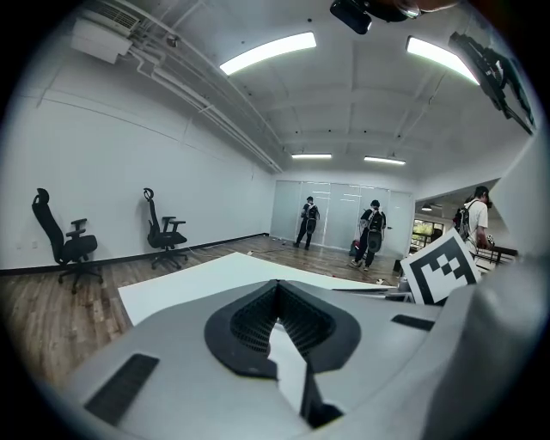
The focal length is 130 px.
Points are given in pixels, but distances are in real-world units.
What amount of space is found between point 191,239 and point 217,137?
7.710 feet

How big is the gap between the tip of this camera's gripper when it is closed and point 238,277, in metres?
0.424

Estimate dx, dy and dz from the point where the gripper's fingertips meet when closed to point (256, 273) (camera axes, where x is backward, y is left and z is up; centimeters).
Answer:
(-41.2, 8.5, -17.5)

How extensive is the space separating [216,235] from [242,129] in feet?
9.221

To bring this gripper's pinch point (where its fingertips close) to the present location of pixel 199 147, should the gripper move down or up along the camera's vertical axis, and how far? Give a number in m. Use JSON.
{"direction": "up", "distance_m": 1.537}

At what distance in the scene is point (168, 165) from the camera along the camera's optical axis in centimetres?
177.0

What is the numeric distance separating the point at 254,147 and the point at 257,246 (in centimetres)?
269.8

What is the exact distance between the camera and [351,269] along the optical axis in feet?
8.080

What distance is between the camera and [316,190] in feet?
14.842

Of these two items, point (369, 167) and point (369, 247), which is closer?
point (369, 247)

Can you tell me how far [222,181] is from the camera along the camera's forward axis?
2934mm

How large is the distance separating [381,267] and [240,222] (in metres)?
4.001

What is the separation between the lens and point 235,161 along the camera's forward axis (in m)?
3.205

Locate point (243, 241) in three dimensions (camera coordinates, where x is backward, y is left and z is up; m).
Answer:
(-3.811, 0.932, -0.643)

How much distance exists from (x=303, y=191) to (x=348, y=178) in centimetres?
166.7

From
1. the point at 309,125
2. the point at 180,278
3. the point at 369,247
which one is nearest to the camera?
the point at 180,278

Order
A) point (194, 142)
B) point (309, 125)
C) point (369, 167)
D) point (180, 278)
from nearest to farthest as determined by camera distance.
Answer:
point (180, 278) < point (194, 142) < point (309, 125) < point (369, 167)

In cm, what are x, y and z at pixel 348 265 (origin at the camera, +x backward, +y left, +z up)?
(-271.1, -172.2, -106.4)

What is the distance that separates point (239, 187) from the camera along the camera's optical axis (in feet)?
11.476

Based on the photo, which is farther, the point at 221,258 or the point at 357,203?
the point at 357,203

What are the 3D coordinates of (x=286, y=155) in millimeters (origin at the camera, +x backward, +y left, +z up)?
(-4908, -479, 2607)

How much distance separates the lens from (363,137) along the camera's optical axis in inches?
115.30

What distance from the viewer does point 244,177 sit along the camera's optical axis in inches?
143.28

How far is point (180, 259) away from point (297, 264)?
2.207 m

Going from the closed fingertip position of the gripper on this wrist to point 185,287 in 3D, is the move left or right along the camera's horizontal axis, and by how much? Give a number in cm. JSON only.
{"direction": "left", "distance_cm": 28.8}

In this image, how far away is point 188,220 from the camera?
2.303 meters

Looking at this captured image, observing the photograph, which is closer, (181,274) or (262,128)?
(181,274)
